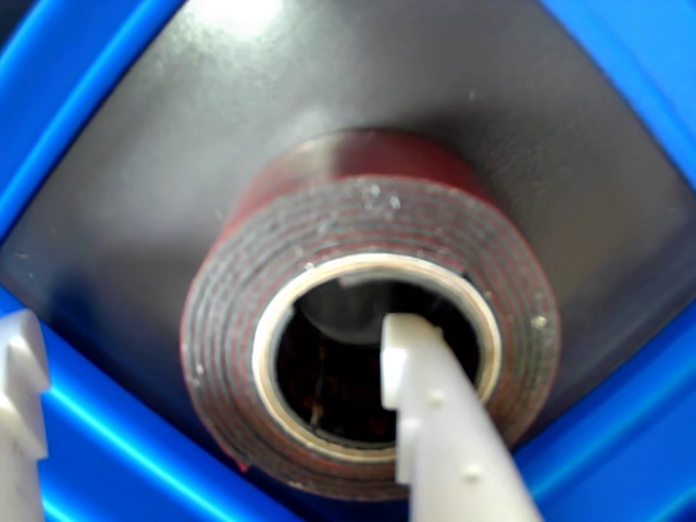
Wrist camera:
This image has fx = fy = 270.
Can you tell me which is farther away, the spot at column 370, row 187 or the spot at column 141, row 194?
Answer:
The spot at column 141, row 194.
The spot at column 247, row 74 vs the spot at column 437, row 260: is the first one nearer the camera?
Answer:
No.
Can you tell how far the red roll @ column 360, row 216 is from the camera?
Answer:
Around 7.8 cm.
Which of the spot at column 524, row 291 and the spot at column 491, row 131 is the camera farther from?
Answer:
The spot at column 491, row 131.
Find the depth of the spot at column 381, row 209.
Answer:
Around 7.8 cm.
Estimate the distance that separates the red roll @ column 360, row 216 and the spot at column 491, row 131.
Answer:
Around 7.7 cm.
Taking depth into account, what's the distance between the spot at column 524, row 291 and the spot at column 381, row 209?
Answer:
Around 5.3 cm.
